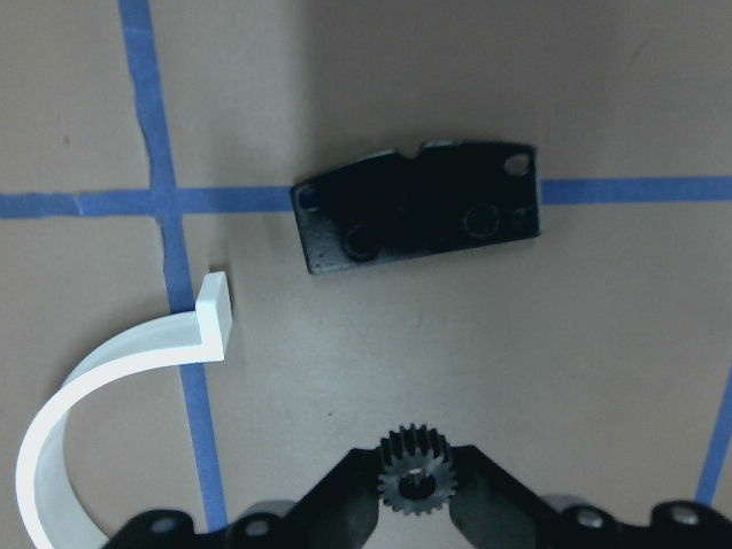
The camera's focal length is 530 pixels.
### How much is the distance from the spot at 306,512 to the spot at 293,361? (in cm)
11.7

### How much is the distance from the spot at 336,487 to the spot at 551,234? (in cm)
13.7

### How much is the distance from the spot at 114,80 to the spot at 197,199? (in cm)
4.7

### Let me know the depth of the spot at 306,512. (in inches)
4.3

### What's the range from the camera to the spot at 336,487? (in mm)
121

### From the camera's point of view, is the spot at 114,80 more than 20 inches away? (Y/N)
N

